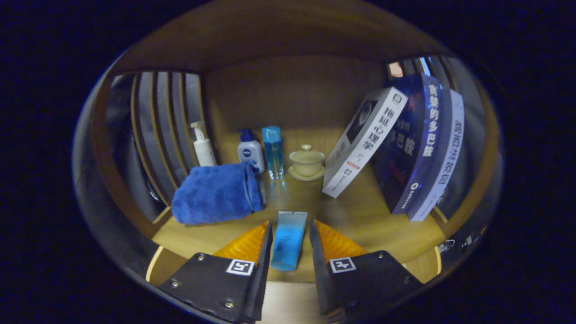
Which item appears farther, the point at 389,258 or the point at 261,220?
the point at 261,220

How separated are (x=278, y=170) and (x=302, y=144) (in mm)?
97

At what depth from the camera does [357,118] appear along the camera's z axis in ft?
0.863

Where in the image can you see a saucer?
[310,178]

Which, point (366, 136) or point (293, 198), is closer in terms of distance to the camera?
point (366, 136)

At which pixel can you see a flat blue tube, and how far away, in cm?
(288,240), 15.2 cm

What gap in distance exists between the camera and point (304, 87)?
11.45 inches

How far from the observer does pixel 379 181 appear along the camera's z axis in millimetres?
281

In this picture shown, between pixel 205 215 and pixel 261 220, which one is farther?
pixel 261 220

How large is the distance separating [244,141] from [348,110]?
0.258 meters

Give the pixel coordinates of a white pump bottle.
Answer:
[202, 146]

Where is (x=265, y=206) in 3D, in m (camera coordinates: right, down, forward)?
(-0.047, 0.079, 0.251)

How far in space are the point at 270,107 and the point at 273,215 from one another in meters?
0.270

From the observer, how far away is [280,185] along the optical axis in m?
0.313

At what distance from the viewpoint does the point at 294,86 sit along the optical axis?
0.958ft

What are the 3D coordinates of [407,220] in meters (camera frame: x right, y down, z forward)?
(0.193, 0.100, 0.173)

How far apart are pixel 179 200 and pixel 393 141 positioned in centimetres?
37.3

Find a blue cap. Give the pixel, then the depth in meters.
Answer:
[246,136], 0.317 meters

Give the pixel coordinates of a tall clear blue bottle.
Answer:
[273, 152]

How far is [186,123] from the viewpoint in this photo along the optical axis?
274 mm

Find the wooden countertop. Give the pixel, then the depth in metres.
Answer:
[360,216], 0.210 metres

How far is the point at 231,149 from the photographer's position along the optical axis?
386mm

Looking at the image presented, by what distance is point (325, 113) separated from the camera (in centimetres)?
31.7
